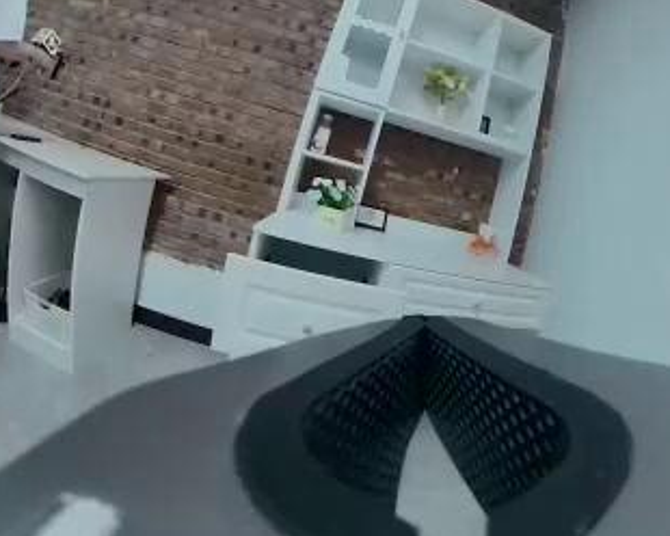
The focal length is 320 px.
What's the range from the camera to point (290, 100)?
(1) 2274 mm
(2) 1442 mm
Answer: (2) 1442 mm
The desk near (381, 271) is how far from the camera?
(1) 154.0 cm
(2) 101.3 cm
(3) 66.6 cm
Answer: (2) 101.3 cm
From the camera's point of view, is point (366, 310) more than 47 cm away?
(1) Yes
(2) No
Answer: (1) Yes
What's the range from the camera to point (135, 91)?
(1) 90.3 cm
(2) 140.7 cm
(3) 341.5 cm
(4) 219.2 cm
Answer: (2) 140.7 cm
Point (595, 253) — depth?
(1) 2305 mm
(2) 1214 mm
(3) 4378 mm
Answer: (2) 1214 mm
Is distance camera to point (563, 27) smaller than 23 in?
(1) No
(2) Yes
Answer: (1) No
